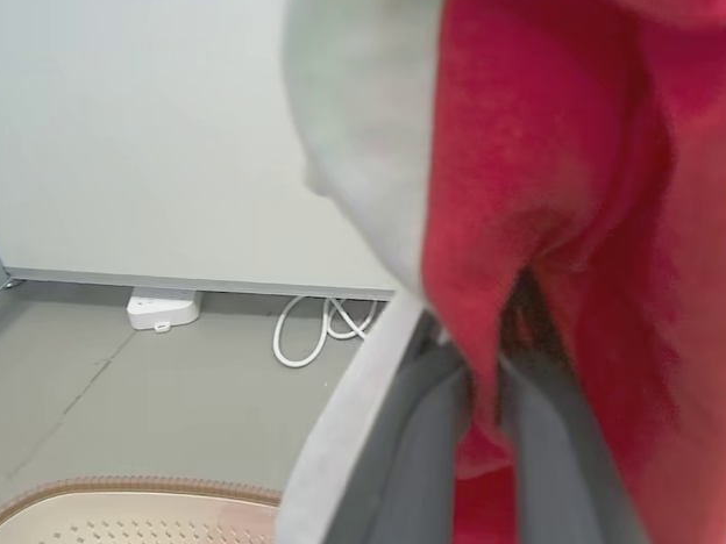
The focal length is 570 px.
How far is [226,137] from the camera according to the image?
27.75 inches

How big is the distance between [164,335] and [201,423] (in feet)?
0.61

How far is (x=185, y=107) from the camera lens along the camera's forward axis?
692mm

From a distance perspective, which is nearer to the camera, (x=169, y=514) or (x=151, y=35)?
(x=169, y=514)

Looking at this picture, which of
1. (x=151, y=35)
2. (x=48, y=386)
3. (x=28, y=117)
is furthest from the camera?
(x=48, y=386)

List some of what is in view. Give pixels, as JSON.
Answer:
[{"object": "fabric", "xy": [612, 154]}]

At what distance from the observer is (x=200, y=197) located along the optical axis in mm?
765

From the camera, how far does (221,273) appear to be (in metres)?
0.84

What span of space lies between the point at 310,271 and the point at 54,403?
35.1 centimetres

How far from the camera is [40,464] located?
2.411 ft

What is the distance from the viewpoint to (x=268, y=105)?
0.67 m

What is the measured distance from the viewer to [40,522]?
52.4 centimetres

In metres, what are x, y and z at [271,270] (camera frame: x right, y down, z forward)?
(-0.120, -0.003, 0.817)

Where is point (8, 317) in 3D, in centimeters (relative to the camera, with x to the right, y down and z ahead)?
(-51.4, 6.6, 95.7)

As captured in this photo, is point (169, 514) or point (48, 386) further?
point (48, 386)

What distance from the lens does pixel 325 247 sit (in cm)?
77.2

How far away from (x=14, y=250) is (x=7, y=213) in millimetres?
65

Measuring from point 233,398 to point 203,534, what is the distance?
263 millimetres
